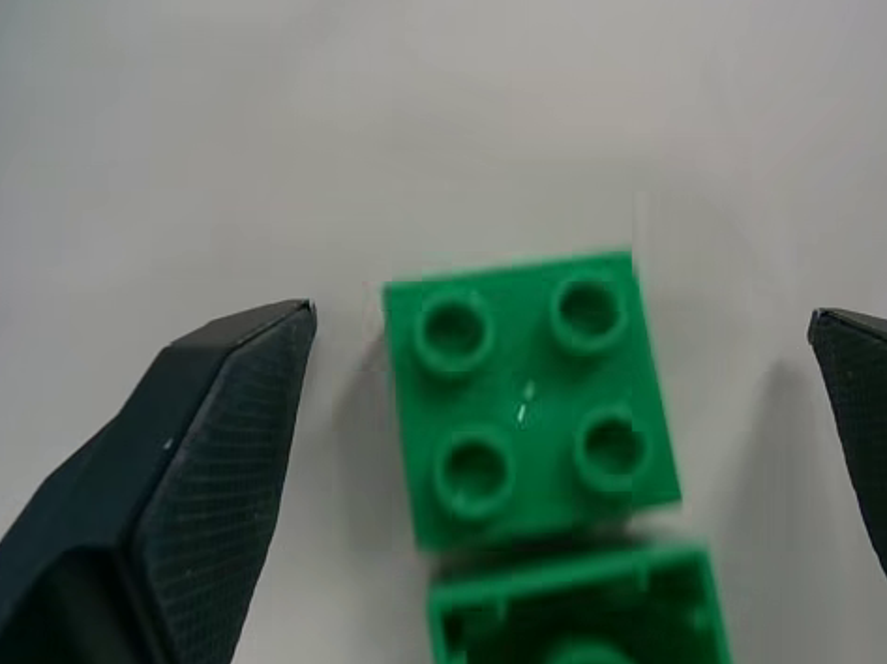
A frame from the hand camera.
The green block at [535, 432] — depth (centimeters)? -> 8.8 centimeters
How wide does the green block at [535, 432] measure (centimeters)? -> 3.1 centimeters
